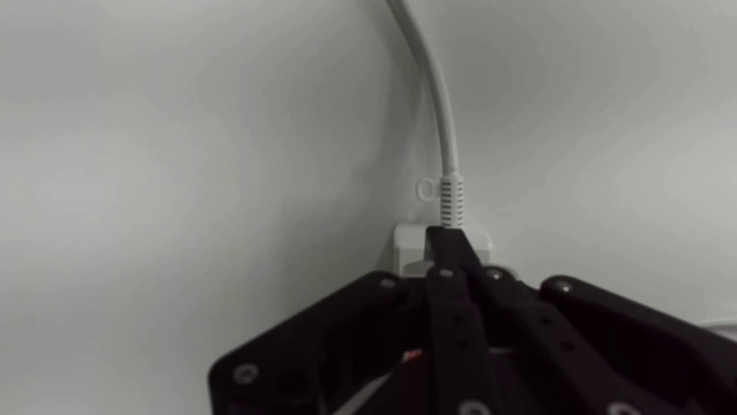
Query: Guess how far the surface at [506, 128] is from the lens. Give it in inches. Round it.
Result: Estimated at 9 in.
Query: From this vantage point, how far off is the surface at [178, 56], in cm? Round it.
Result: The depth is 23 cm.
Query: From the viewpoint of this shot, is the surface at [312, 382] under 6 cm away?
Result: Nope.
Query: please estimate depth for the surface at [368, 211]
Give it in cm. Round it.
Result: Approximately 24 cm.
